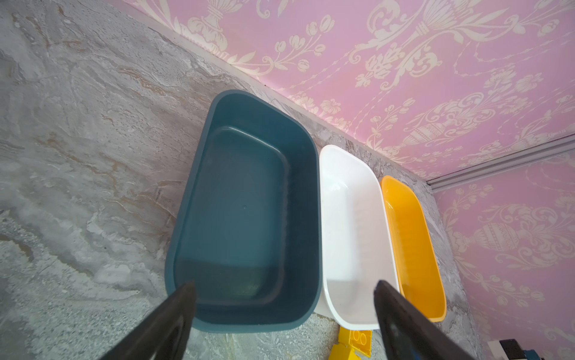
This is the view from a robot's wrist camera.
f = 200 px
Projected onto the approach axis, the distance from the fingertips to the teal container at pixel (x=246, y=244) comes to 13.4 centimetres.
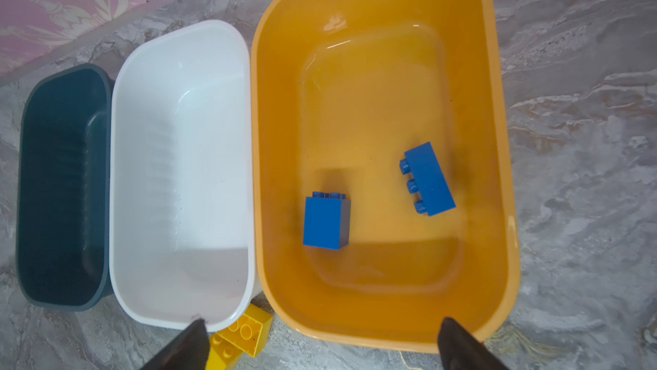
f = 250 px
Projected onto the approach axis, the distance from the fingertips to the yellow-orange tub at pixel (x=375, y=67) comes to 18.6 centimetres.
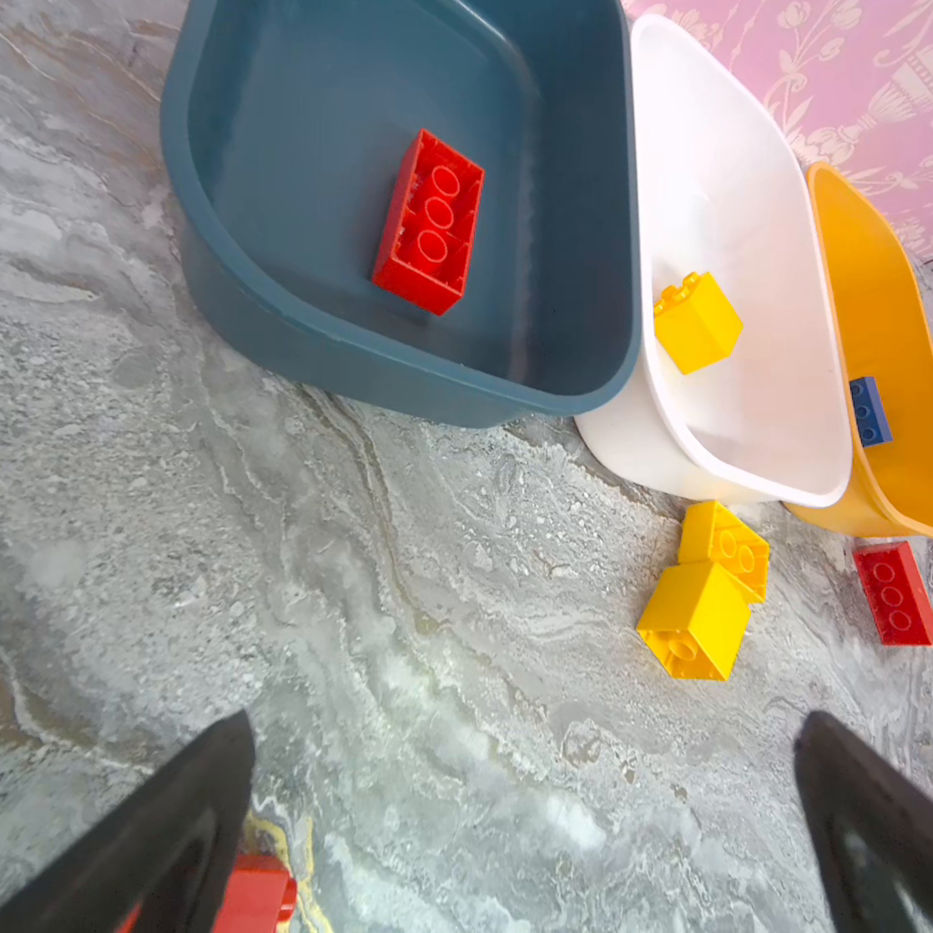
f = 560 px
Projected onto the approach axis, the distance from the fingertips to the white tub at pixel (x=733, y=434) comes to 24.8 centimetres.
